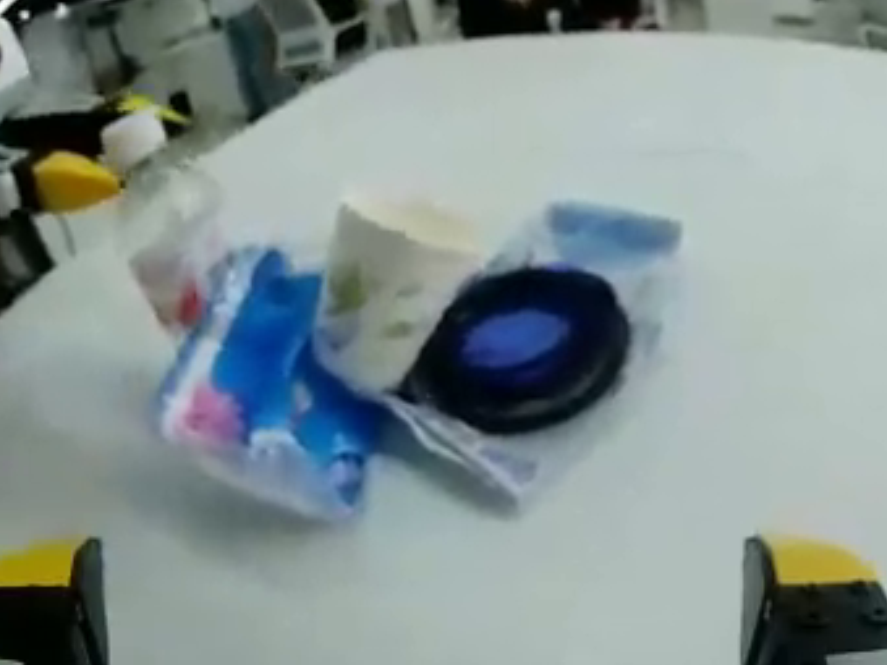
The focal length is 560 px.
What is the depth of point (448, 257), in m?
0.234
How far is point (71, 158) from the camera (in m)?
0.229
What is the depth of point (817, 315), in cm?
26.4
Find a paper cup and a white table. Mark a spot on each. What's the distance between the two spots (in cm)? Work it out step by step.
Paper cup: at (396, 291), depth ≈ 23.9 cm
White table: at (880, 370), depth ≈ 21.9 cm
Gap in the image plane ≈ 26.0 cm
Depth gap = 23.9 - 21.9 = 2.0 cm
Distance = √(gap in the image plane² + depth gap²) = √(26.0² + 2.0²) = 26.1 cm
